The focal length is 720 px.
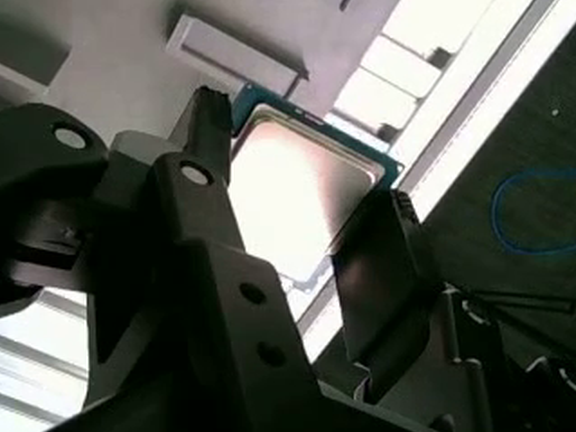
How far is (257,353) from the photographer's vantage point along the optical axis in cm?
7.9

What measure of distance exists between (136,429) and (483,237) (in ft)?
4.53

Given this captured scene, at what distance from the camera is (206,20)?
0.950 ft

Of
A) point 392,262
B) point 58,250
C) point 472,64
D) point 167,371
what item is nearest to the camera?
point 167,371

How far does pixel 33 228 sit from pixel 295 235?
0.07m

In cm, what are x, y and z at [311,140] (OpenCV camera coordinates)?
(0.5, -1.5, 14.4)

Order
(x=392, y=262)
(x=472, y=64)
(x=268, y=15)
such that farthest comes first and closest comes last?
(x=472, y=64) → (x=268, y=15) → (x=392, y=262)

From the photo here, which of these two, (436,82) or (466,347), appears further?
(436,82)

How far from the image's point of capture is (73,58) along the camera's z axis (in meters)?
0.29

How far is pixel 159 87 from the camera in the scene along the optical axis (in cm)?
30.3

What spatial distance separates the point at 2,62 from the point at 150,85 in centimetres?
6.5

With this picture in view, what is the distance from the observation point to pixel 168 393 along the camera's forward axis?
0.256 ft

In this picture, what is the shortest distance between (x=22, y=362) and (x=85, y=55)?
0.18 meters

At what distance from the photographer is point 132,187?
0.367ft

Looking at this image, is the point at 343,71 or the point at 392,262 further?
the point at 343,71

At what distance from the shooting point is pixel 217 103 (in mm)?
140

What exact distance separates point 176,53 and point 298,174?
0.16 m

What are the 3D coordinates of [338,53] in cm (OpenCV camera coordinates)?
(2.1, -6.8, 30.1)

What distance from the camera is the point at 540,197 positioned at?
1356 mm

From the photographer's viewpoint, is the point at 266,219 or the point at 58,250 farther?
the point at 266,219

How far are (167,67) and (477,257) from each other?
1.20 m

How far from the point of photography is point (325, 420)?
75 millimetres

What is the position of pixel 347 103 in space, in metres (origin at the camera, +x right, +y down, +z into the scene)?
(0.026, -0.050, 0.321)
